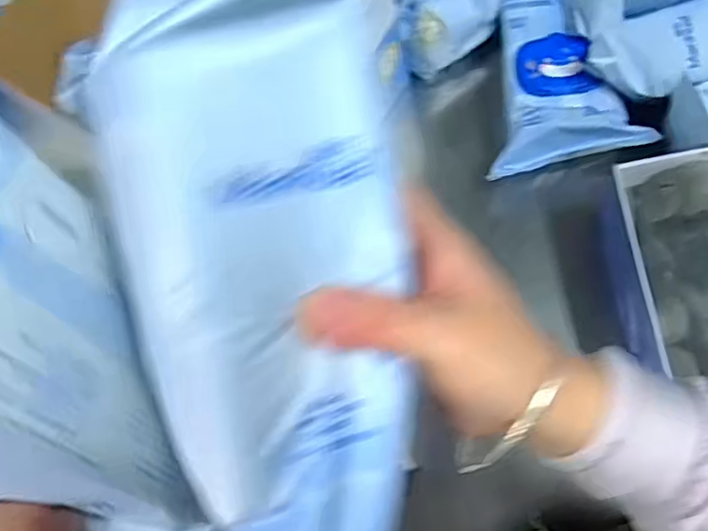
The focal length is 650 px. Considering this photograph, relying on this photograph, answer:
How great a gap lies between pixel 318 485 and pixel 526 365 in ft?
0.276

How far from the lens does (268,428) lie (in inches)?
9.06

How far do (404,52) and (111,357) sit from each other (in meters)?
0.441

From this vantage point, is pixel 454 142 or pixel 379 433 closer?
pixel 379 433

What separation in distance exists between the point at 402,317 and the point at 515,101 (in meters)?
0.423

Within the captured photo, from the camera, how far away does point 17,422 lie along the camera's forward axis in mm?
263

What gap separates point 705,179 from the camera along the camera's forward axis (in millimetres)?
535

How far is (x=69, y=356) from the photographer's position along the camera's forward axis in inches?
11.04

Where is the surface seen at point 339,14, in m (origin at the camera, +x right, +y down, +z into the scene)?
(-0.009, -0.234, 0.615)

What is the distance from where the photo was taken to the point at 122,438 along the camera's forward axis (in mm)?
299

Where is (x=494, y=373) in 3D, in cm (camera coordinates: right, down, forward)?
(5.1, 3.9, 22.9)

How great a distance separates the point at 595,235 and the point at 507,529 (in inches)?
11.06

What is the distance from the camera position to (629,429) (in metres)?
0.244

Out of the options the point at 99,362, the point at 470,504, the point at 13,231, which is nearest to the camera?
the point at 13,231

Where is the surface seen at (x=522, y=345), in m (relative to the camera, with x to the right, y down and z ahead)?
(0.065, 0.030, 0.240)

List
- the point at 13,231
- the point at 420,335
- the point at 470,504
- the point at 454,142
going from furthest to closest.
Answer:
the point at 454,142 → the point at 470,504 → the point at 13,231 → the point at 420,335

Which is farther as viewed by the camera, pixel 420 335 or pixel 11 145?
pixel 11 145

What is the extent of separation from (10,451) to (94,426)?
0.092ft

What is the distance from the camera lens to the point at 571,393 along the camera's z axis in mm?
250

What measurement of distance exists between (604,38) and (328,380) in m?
0.468

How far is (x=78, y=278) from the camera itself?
290 mm

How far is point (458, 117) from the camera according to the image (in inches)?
27.71

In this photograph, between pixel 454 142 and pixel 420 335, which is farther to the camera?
pixel 454 142
